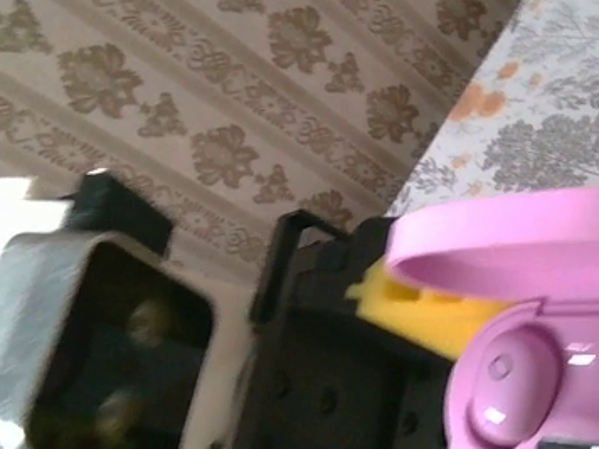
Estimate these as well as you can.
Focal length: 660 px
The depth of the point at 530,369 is 113 millimetres.
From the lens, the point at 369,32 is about 714 millimetres away.
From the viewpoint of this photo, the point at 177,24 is 643 millimetres away.
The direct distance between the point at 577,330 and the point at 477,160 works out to 530 millimetres.
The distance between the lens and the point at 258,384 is 162 millimetres.
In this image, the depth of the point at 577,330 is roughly 113 millimetres.
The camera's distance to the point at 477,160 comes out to 623 millimetres.
